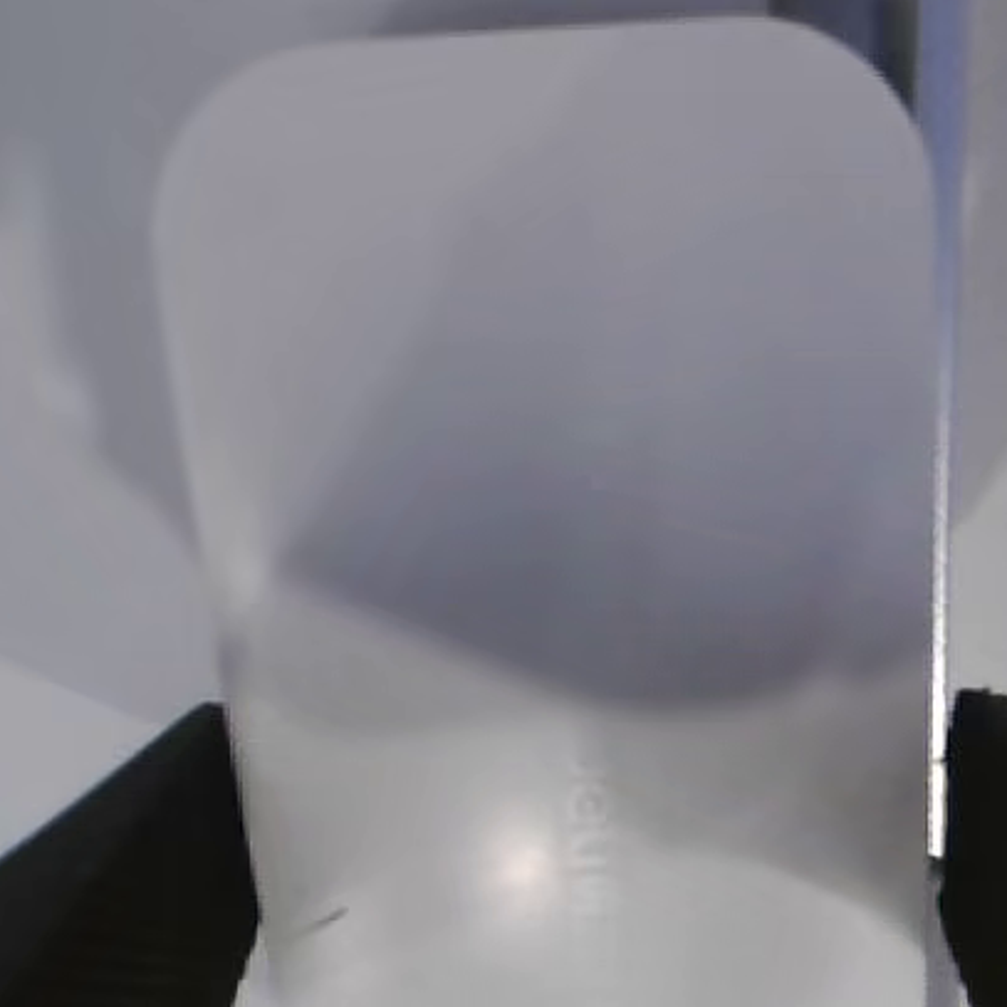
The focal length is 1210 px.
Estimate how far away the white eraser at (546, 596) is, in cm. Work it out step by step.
Actual size ≈ 6.1 cm
Endpoints: (219, 608), (929, 583)
Size in the image = √((929 − 219)² + (608 − 583)²) = 710 px
Distance = focal length × actual size ÷ size in the image = 1210 × 6.1 ÷ 710 = 10.4 cm
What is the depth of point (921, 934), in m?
0.118
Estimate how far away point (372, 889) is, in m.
0.111
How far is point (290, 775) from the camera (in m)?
0.108
